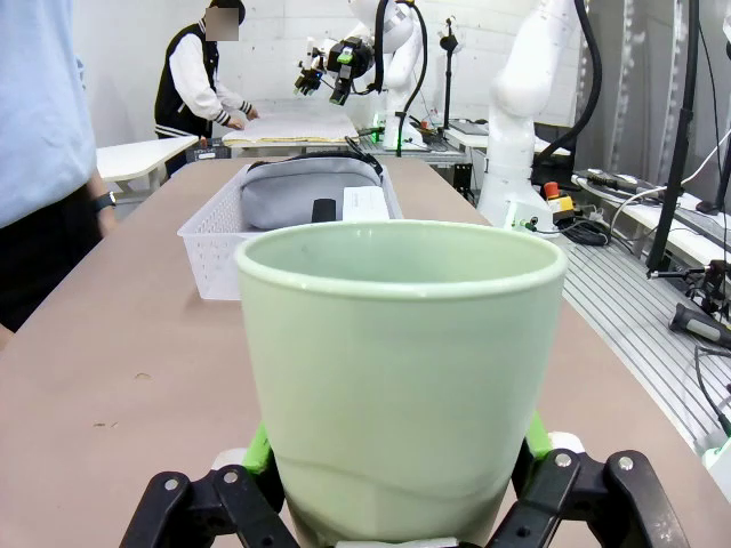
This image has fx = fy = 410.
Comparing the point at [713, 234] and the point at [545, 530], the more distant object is the point at [713, 234].
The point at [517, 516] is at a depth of 7.8cm.
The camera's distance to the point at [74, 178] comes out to 49.8cm.
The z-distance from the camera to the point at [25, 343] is 30.6cm.
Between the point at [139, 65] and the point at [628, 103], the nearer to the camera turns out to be the point at [139, 65].
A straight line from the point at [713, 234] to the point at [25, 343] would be 127.5cm long.
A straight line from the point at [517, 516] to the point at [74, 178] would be 66.1cm long.
